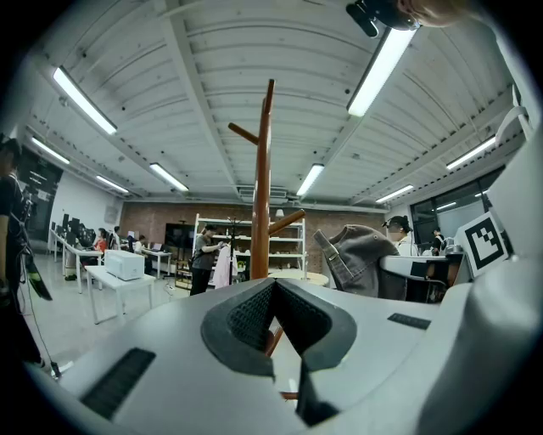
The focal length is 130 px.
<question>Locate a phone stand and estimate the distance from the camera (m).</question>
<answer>The camera can't see the phone stand from here.</answer>
